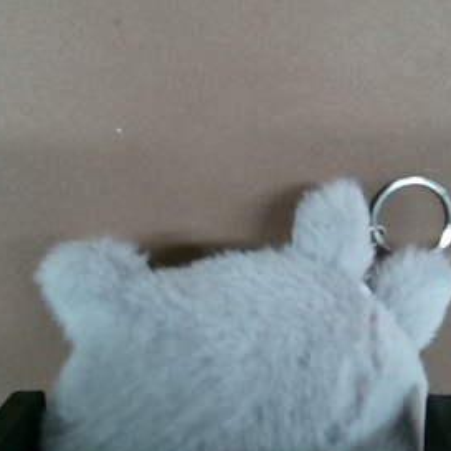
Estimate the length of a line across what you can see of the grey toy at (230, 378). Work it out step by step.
Actual span ≈ 8.2 cm
Endpoints: (58, 378), (425, 378)
Span in the image = 425 − 58 = 367 px
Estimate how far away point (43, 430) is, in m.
0.141
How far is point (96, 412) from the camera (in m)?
0.130
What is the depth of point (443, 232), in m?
0.182
